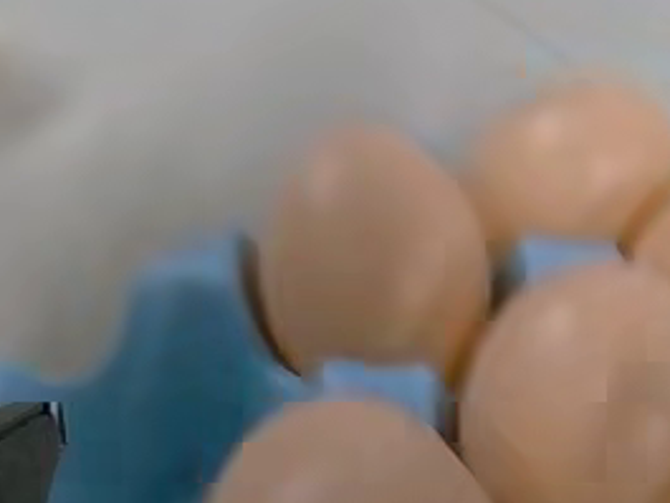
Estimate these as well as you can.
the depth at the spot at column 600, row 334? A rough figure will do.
150 mm
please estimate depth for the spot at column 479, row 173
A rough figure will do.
200 mm
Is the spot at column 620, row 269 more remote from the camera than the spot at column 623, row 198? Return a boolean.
false
